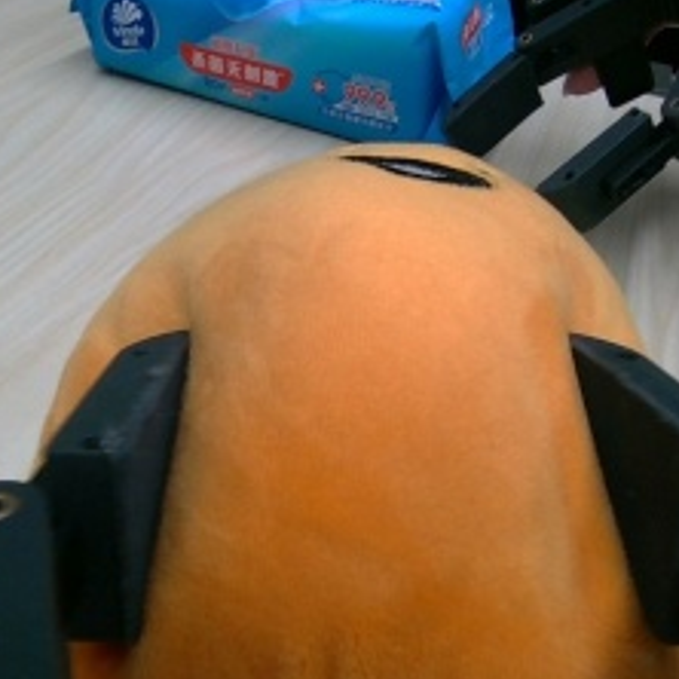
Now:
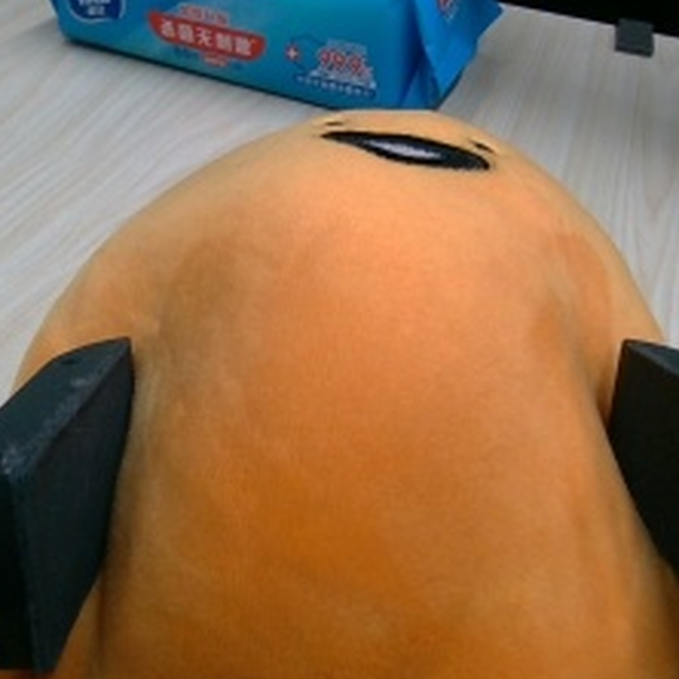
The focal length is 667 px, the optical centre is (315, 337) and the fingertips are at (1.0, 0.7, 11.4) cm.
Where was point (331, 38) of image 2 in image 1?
[356, 73]
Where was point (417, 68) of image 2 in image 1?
[439, 105]
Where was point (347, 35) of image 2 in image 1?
[371, 70]
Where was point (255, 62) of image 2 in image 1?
[281, 94]
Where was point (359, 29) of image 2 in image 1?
[383, 65]
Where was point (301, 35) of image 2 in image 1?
[327, 69]
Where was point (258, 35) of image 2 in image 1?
[285, 68]
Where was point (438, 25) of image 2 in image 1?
[461, 63]
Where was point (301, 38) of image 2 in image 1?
[327, 72]
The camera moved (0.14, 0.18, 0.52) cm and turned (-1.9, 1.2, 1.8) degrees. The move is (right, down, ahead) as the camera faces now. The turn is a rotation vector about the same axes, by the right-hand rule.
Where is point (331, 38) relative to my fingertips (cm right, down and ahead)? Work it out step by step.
Same point in image 1: (356, 73)
Lens distortion: small
Without the rotation = (356, 73) rotated by (1.9, -1.2, -1.8) degrees = (334, 46)
Disparity in y = 46 − 38 = 8 px, too small to triangulate
Estimated depth ≈ 28.6 cm
Right of the camera = (x − centre x) × depth / focal length = (331 − 315) × 28.6 / 667 = 0.7 cm
Down from the camera = (y − centre y) × depth / focal length = (38 − 337) × 28.6 / 667 = -12.8 cm
From the fingertips = (right, down, depth) − fingertips = (0.7, -12.8, 28.6) − (1.0, 0.7, 11.4) = (-0.3, -13.5, 17.2) cm
Between the fingers? no
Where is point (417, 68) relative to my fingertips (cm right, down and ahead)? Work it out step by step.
Same point in image 1: (439, 105)
Lens distortion: small
Without the rotation = (439, 105) rotated by (1.9, -1.2, -1.8) degrees = (418, 77)
Disparity in y = 77 − 68 = 9 px, too small to triangulate
Estimated depth ≈ 29.4 cm
Right of the camera = (x − centre x) × depth / focal length = (417 − 315) × 29.4 / 667 = 4.5 cm
Down from the camera = (y − centre y) × depth / focal length = (68 − 337) × 29.4 / 667 = -11.9 cm
From the fingertips = (right, down, depth) − fingertips = (4.5, -11.9, 29.4) − (1.0, 0.7, 11.4) = (3.5, -12.6, 18.0) cm
Between the fingers? no
